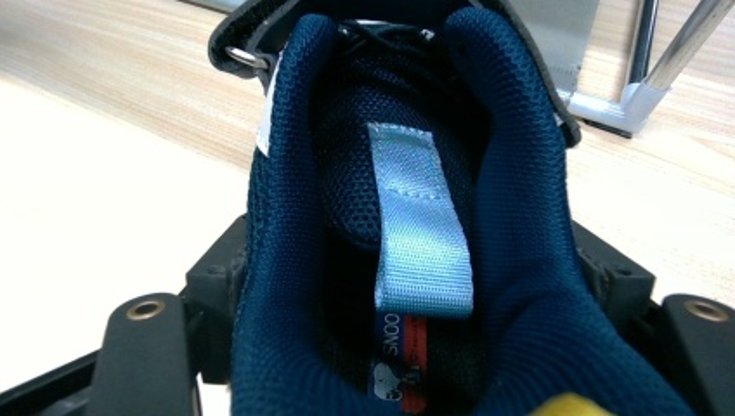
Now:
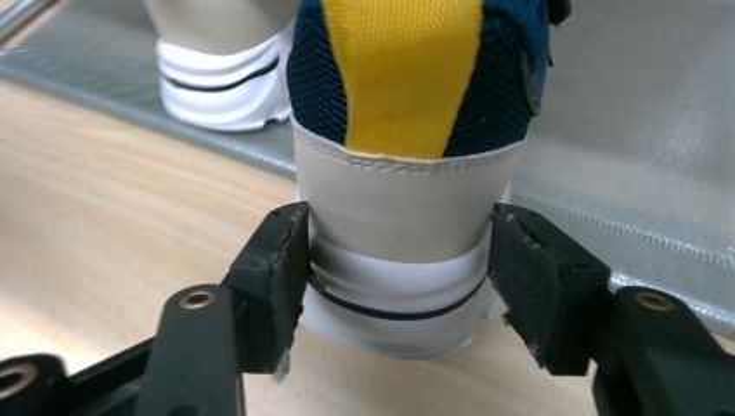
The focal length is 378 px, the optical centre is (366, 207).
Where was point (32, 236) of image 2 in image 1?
[49, 50]
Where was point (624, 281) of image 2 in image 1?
hidden
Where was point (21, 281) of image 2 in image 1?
[40, 75]
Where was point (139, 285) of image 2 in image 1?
[138, 79]
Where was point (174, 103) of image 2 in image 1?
out of view
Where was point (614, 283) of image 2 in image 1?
hidden
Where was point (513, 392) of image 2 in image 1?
hidden
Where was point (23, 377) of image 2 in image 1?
on the gripper
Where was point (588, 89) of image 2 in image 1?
out of view
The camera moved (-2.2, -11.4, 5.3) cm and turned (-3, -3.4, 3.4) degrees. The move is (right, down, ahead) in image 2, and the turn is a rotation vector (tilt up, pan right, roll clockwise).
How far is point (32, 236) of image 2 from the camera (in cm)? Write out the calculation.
In image 1: (49, 50)
Lens distortion: small
With the camera's turn undone = (49, 50) rotated by (3, 3.4, -3.4) degrees = (70, 53)
Shift in y = 53 - 236 = -183 px
Pixels from centre = 53 - 207 = -154 px
Depth = (focal length * move down - pixels from centre * move ahead) / shift = (378 * (-11.4) - (-154) * 5.3) / (-183) = (-4309.2 - (-816.2)) / (-183) = -3493 / (-183) = 19.1 cm
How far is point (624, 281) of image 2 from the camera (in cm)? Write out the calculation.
In image 1: hidden, so can't triangulate
Depth: about 14.6 cm
